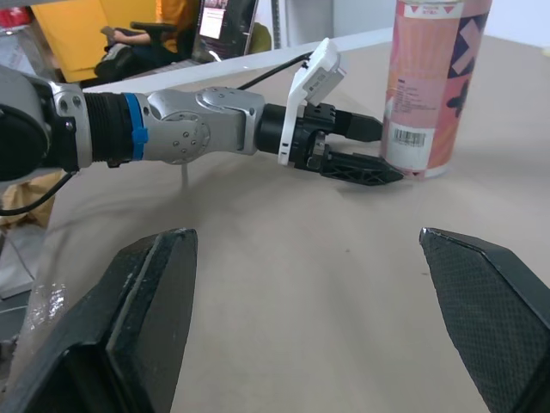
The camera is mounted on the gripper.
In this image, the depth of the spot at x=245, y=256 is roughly 25.0 centimeters.
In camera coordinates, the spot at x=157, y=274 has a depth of 6.7 centimeters.
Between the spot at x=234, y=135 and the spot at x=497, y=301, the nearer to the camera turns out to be the spot at x=497, y=301.
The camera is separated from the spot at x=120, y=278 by 6.5 centimeters.
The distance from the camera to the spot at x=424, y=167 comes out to 30.1 centimeters.
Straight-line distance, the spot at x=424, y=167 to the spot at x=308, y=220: 12.0 centimeters.
